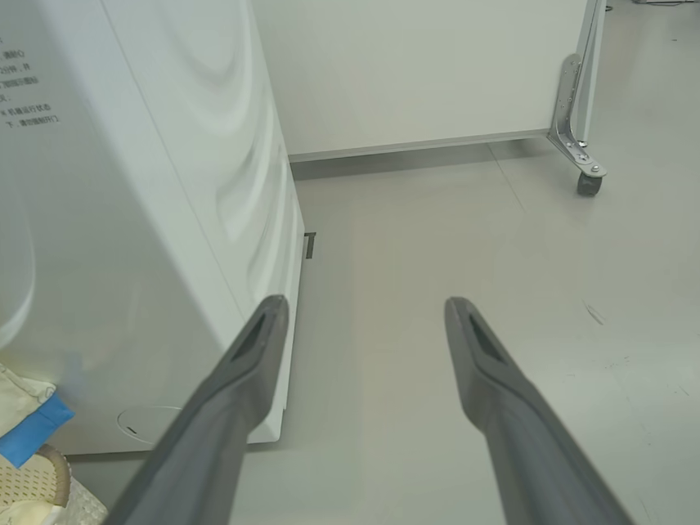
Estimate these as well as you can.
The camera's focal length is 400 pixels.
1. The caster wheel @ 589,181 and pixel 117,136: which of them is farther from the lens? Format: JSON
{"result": "caster wheel @ 589,181"}
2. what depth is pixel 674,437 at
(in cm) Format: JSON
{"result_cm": 44.4}
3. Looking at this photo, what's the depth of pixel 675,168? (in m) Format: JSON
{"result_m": 0.849}
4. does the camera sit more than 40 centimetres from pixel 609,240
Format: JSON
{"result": true}
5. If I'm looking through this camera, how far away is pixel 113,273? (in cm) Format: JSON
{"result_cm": 27.4}
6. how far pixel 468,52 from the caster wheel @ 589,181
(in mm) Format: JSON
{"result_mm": 341}
